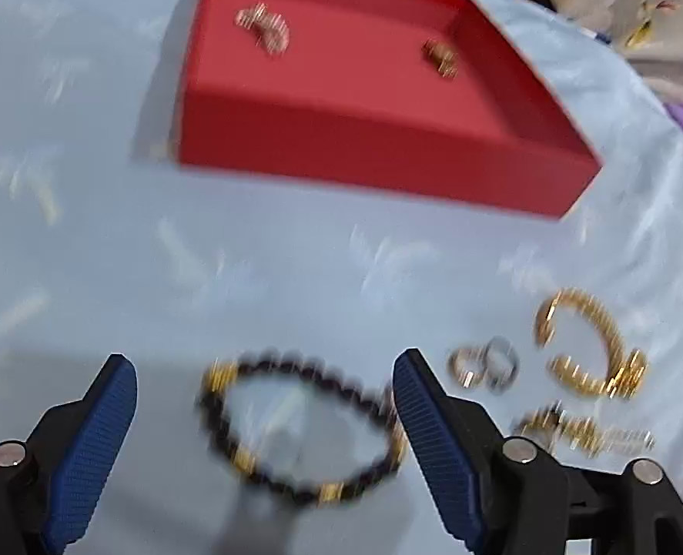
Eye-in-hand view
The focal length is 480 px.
The image puts the surface at (565, 176) at a depth of 25.3 centimeters.
Between the surface at (61, 180) and the surface at (7, 26), the one more in the foreground is the surface at (61, 180).
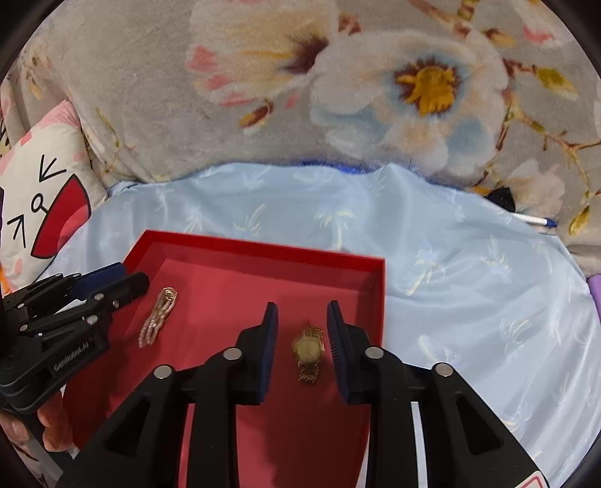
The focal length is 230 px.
The image puts the surface at (399, 334) at a depth of 17.1 centimeters.
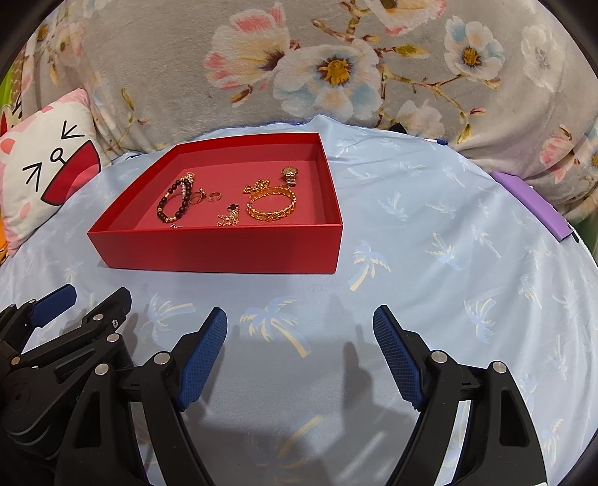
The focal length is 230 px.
The image puts the surface at (210, 237) at a depth of 15.8 centimeters.
